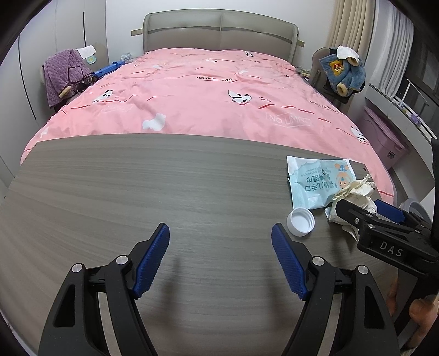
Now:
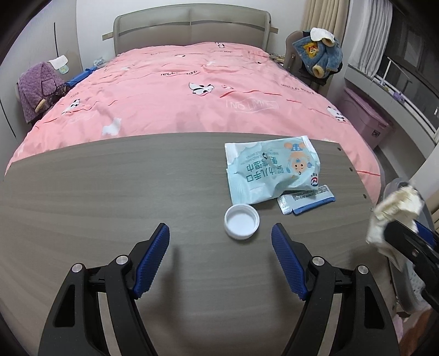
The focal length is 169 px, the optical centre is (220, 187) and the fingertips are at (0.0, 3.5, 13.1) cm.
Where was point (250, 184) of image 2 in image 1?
[308, 193]
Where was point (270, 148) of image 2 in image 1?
[326, 166]
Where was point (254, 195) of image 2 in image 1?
[310, 203]
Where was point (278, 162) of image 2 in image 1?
[330, 178]
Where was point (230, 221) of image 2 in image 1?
[293, 220]
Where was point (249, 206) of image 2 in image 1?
[307, 211]
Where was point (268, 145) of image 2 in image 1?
[324, 163]
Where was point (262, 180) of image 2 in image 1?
[318, 191]
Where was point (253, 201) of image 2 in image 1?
[310, 207]
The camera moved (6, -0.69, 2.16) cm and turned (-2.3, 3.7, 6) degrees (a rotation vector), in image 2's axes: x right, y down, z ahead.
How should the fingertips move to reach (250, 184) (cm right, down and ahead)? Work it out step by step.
Match in image 1: (308, 193)
Lens distortion: too large to triangulate
Depth ~ 16.0 cm
Right of the camera = (x - centre x) * depth / focal length = (250 - 220) * 16.0 / 169 = 2.8 cm
Down from the camera = (y - centre y) * depth / focal length = (184 - 187) * 16.0 / 169 = -0.3 cm
Offset = (right, down, depth) - fingertips = (2.8, -0.3, 16.0) - (0.0, 3.5, 13.1) = (2.8, -3.8, 2.9) cm
Between the fingers? no
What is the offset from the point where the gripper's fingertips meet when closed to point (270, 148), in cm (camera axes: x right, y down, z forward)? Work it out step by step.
Match in image 1: (326, 166)
Lens distortion: too large to triangulate
Depth ~ 15.5 cm
Right of the camera ~ 4.9 cm
Down from the camera ~ -3.7 cm
Offset = (right, down, depth) - fingertips = (4.9, -3.7, 15.5) - (0.0, 3.5, 13.1) = (4.9, -7.2, 2.4) cm
Between the fingers? no
